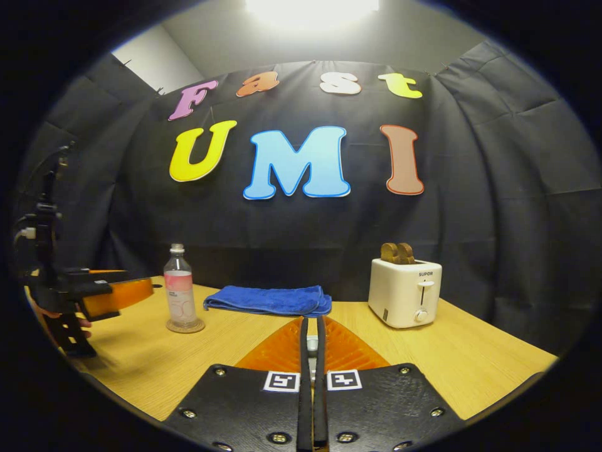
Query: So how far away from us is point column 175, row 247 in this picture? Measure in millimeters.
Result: 342
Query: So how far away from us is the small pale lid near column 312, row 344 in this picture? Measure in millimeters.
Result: 99
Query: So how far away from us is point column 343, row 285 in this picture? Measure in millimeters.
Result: 609
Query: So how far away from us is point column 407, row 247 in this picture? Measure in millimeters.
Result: 447
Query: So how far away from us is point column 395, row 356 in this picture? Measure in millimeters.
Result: 255
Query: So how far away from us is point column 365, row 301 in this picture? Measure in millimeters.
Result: 596
